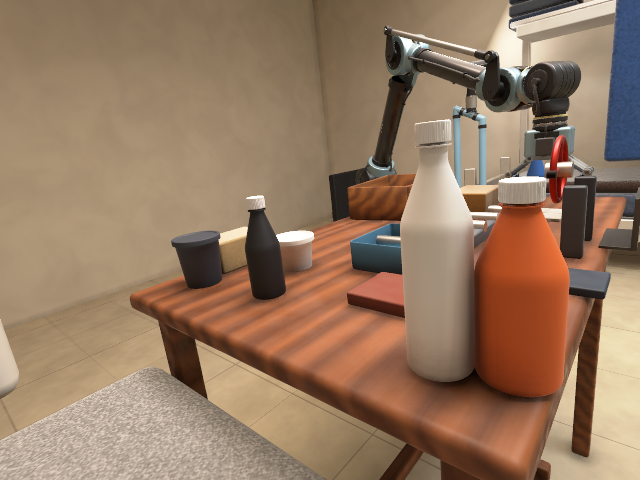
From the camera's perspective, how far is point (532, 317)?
0.900 feet

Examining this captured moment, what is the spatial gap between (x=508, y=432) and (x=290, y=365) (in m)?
0.20

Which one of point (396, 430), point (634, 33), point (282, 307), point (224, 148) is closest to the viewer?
point (396, 430)

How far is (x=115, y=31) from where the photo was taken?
291.1 cm

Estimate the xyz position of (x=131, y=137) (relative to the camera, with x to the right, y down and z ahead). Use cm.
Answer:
(-155.9, -84.8, 306.5)

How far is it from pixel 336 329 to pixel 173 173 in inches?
129.72

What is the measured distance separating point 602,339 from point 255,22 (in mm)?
4019

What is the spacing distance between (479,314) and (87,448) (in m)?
0.46

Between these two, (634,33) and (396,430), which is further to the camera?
(634,33)

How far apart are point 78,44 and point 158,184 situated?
1.15 m

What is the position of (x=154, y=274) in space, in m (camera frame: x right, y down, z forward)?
(-1.477, 0.308, 3.307)

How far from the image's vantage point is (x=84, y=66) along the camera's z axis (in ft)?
9.11

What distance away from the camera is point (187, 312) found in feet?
1.75

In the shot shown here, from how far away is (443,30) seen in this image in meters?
3.59

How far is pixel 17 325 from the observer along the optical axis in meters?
2.61

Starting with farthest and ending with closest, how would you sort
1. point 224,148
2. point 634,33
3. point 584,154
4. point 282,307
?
point 224,148, point 584,154, point 634,33, point 282,307

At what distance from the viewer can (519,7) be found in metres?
2.75

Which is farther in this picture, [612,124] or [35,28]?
[35,28]

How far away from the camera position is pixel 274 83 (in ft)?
13.60

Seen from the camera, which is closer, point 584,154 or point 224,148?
point 584,154

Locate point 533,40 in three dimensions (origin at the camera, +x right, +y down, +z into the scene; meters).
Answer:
(1.688, -1.577, 2.930)

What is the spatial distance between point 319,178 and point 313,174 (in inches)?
4.92

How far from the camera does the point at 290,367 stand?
378mm
